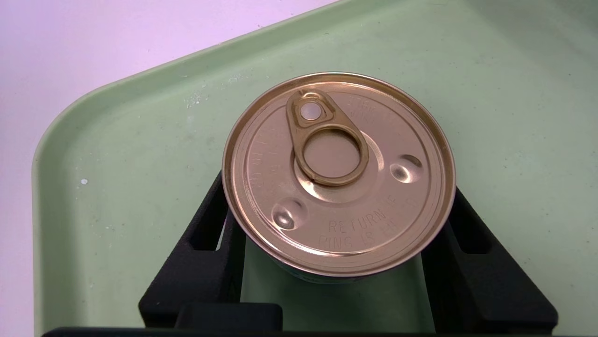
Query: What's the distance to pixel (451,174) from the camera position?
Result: approx. 8.6cm
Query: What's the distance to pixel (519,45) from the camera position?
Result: approx. 14.9cm
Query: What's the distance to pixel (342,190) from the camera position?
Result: approx. 8.5cm
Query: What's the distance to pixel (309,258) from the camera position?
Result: approx. 7.7cm
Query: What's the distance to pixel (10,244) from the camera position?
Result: approx. 12.6cm
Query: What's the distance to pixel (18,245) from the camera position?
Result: approx. 12.5cm
